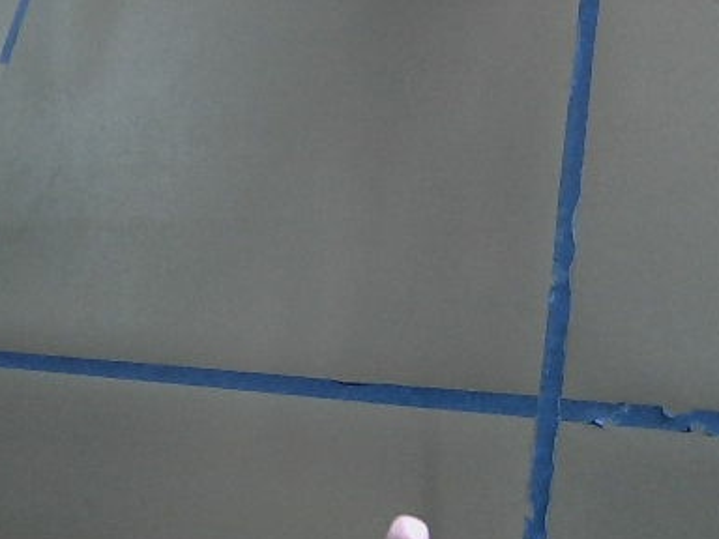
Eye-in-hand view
Is it the case that point (75, 191) is closer to the camera than point (349, 206)?
No
closest to cam between point (615, 156) and point (330, 163)?
Point (615, 156)
Which sits closer to the camera, point (712, 62) or point (62, 315), in this frame?
Point (712, 62)
Report the depth value at point (278, 57). In centimetres, please.
Approximately 51.0 centimeters
